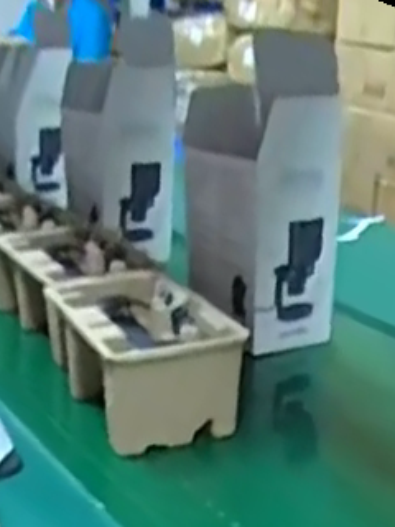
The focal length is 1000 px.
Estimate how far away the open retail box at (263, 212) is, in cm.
121.3
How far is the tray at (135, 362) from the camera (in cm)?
105.1
